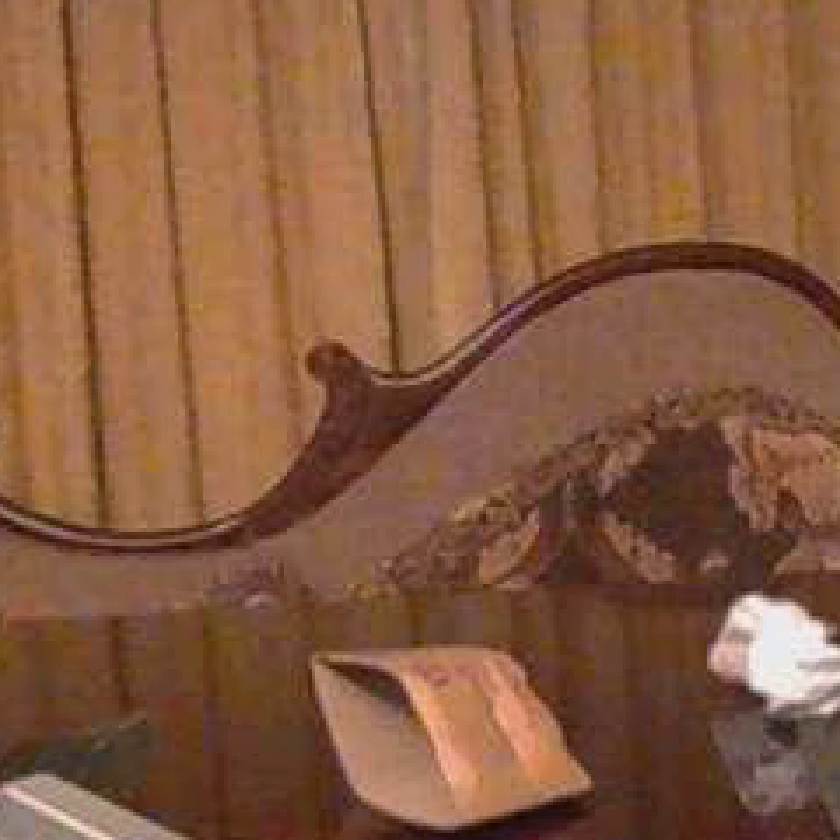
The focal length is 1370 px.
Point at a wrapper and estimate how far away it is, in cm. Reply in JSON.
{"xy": [446, 736], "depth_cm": 43.6}
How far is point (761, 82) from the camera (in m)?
2.508
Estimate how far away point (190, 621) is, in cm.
79.6
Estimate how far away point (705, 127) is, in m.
2.517
